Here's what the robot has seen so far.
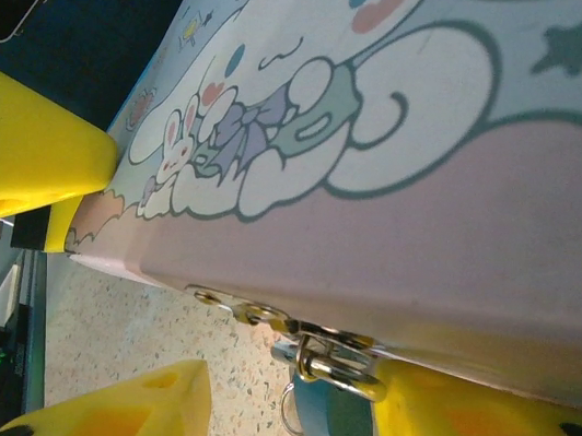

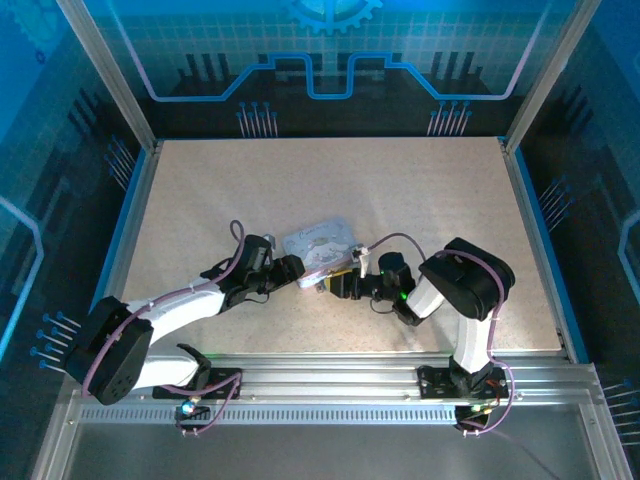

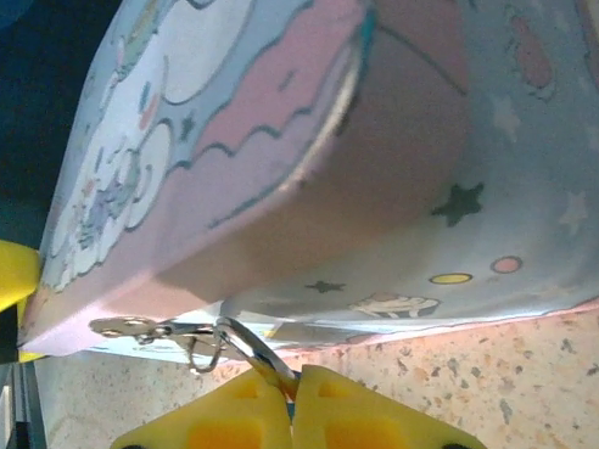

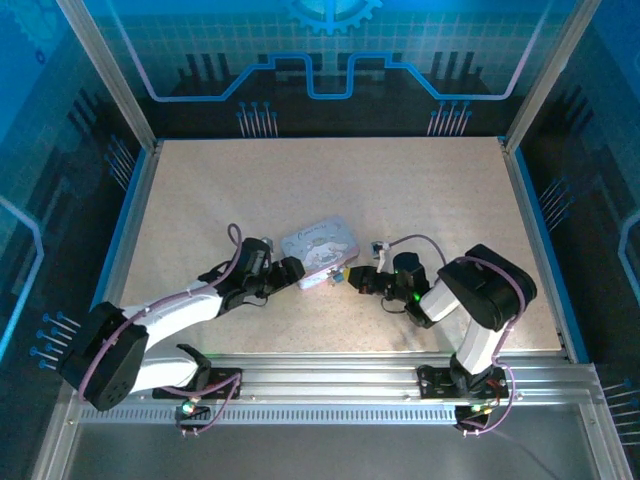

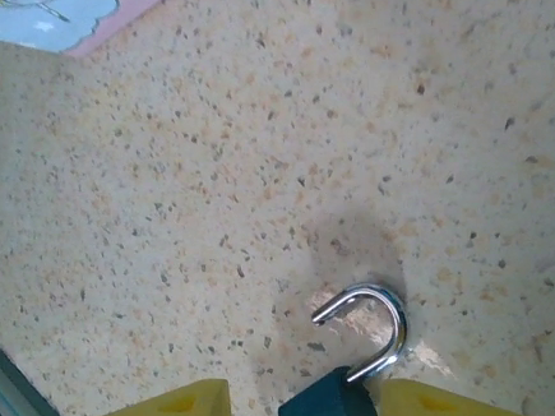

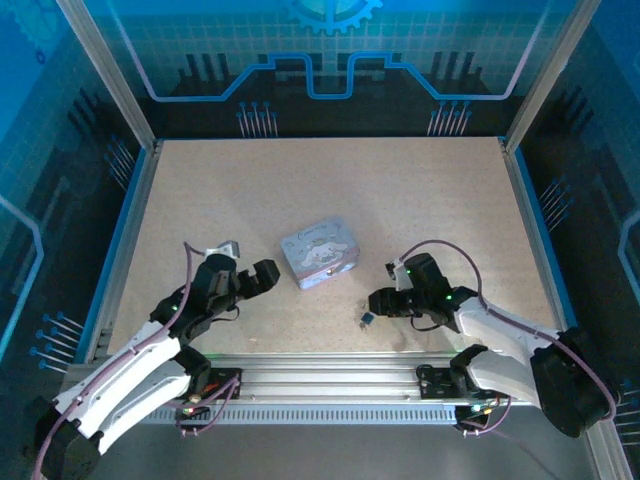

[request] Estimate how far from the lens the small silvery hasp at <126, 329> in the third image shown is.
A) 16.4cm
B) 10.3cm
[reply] B
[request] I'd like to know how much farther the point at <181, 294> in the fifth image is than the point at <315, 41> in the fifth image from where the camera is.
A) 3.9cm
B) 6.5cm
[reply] A
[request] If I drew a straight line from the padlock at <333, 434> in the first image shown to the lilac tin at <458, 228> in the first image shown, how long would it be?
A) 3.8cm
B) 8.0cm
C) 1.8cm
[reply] B
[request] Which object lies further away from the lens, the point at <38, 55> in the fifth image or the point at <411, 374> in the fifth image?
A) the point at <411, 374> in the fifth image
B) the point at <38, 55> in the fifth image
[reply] B
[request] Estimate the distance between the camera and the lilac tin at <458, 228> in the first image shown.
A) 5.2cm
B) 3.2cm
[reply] B
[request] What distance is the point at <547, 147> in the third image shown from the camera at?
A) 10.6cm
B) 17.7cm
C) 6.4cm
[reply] C
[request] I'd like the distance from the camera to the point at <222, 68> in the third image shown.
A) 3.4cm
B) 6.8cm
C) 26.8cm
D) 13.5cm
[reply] B
